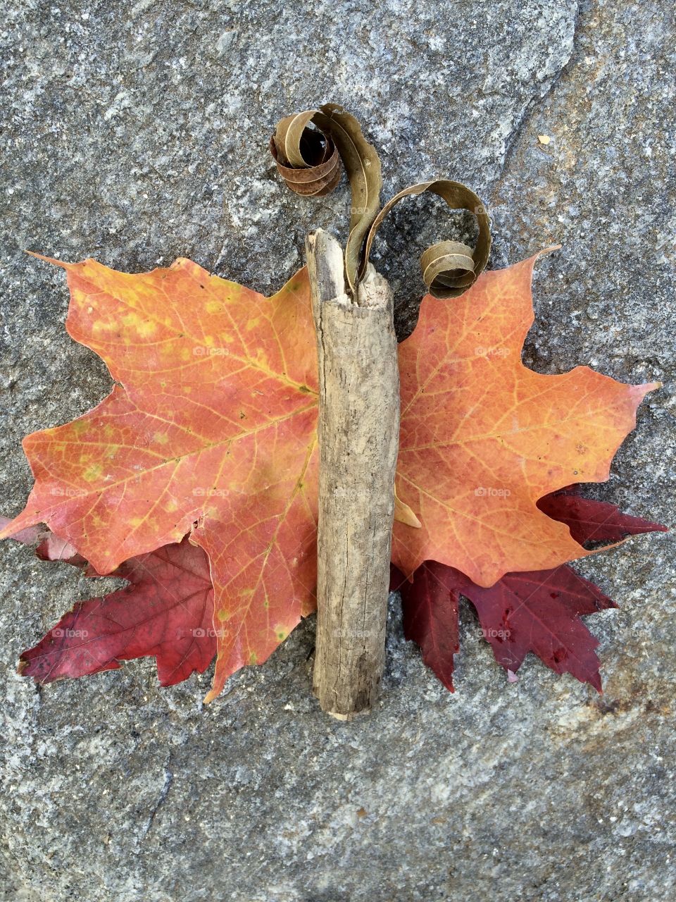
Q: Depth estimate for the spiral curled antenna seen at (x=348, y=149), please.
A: 11.4 in
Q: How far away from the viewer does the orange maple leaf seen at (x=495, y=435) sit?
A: 11.6 in
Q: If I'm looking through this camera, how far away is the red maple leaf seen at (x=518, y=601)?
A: 12.7 in
